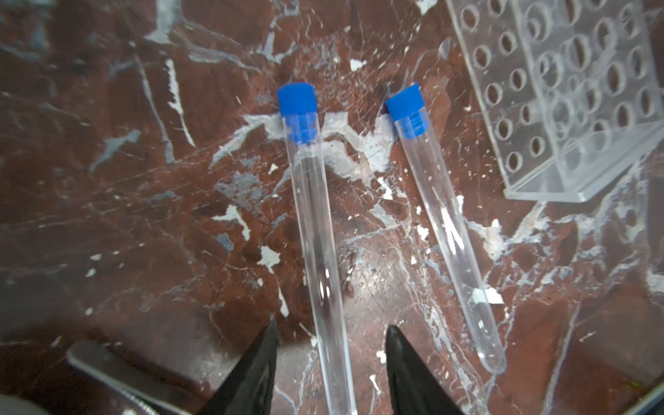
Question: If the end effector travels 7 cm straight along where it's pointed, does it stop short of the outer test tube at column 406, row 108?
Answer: no

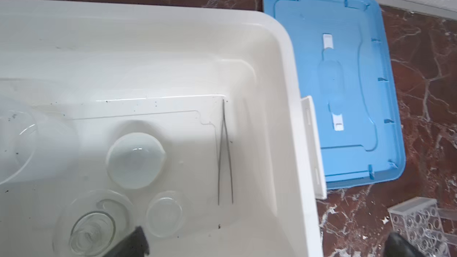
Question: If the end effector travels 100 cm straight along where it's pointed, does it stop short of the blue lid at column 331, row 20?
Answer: no

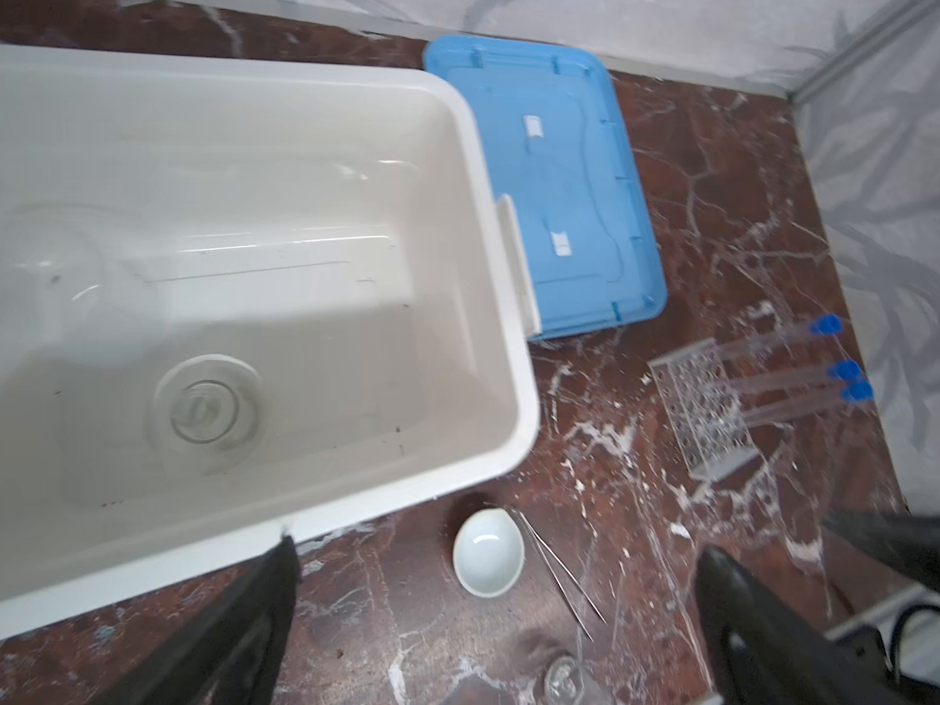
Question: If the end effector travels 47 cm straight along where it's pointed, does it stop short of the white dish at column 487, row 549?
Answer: no

